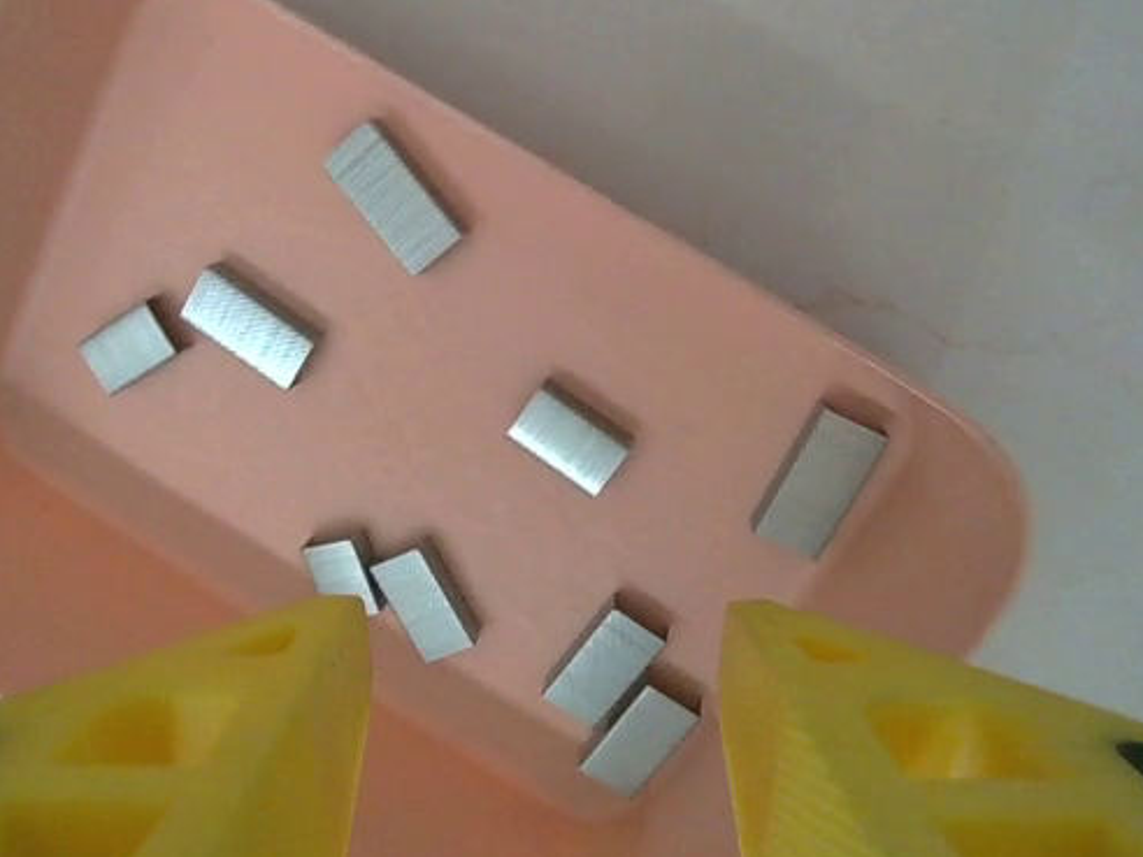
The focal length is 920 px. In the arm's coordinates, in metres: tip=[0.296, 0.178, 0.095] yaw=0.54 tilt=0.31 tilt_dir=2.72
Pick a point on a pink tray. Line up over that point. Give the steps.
Pink tray: pixel (101, 121)
Where the gripper would land: (619, 406)
Error right in the picture ≈ -0.103 m
Error up in the picture ≈ 0.051 m
Picture right, in the arm's axes = (cos(yaw), sin(yaw)) = (cos(0.54), sin(0.54)) = (0.858, 0.514)
Picture up, in the arm's axes = (-sin(yaw), cos(yaw)) = (-0.514, 0.858)
Move = error right × picture right + error up × picture up = -0.103 × (0.858, 0.514) + 0.051 × (-0.514, 0.858) = (-0.115, -0.009) m
Target = tip + move = (0.296, 0.178) + (-0.115, -0.009) = (0.181, 0.169) m
Distance to move = √((-0.115)² + (-0.009)²) = 0.115 m
Lined up before the move (within 0.02 m)? 0.115 ≥ 0.02, so no
